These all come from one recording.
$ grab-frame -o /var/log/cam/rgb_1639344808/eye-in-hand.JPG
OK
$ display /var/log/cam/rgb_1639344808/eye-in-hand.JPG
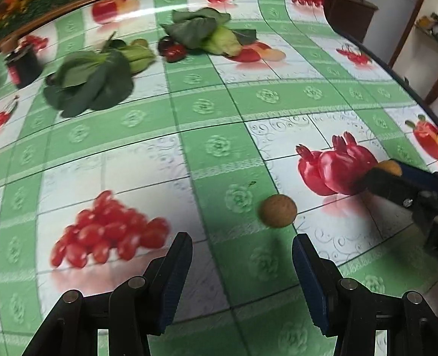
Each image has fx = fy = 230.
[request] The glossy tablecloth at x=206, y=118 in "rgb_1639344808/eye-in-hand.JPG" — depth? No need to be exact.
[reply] ~21 cm
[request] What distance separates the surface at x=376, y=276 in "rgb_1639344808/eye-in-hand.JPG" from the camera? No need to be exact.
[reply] ~13 cm
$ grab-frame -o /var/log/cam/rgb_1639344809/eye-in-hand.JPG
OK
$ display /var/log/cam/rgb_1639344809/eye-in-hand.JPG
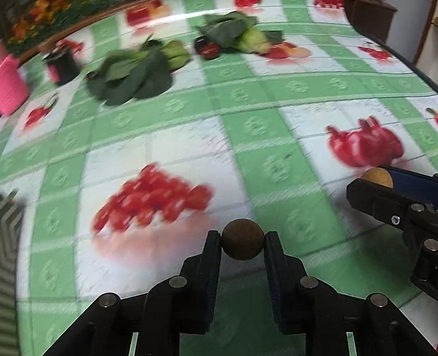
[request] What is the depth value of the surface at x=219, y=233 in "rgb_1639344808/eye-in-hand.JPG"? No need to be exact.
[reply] ~15 cm
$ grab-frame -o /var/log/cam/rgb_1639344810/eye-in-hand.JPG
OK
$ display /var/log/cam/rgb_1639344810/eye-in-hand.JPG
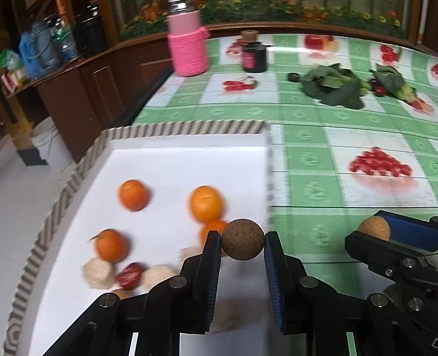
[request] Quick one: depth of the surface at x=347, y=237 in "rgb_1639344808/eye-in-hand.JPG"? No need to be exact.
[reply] ~15 cm
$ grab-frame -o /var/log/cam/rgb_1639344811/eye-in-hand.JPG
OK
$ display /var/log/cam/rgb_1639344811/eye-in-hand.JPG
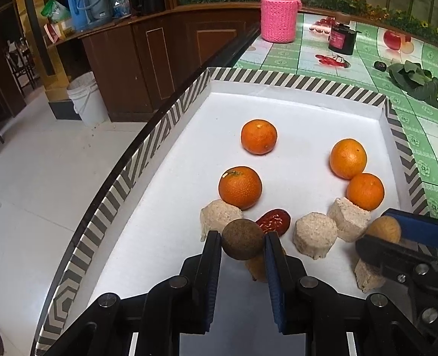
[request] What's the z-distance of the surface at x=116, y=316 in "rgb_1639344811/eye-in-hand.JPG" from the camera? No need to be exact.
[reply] ~6 cm
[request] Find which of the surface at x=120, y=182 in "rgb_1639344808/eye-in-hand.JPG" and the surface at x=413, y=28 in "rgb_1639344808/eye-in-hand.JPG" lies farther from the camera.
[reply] The surface at x=413, y=28 in "rgb_1639344808/eye-in-hand.JPG"
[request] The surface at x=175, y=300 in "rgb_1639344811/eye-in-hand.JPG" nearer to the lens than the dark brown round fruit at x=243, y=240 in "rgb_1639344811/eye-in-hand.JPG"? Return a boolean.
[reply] True
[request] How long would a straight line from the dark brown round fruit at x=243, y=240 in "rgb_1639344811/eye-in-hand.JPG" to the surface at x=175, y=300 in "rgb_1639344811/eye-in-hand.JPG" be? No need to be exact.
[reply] ~5 cm
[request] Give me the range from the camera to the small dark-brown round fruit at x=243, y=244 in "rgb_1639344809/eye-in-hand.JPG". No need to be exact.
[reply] ~11 cm
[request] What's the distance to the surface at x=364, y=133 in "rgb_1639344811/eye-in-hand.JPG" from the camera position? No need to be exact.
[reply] ~22 cm
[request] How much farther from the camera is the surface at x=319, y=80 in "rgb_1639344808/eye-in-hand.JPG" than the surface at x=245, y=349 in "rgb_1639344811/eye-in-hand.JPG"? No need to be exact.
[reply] 15 cm
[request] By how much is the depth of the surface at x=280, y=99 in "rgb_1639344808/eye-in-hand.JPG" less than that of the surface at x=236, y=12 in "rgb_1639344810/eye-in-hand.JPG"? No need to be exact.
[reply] 81 cm
